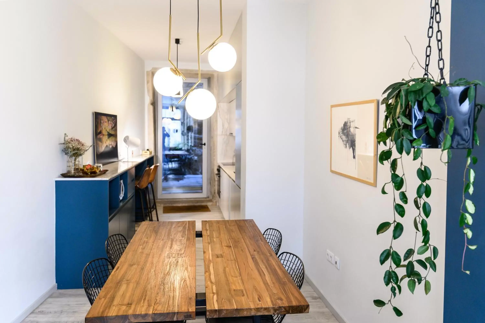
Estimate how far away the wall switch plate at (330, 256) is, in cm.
333.2
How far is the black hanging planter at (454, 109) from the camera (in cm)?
133.9
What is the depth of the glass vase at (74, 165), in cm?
379.7
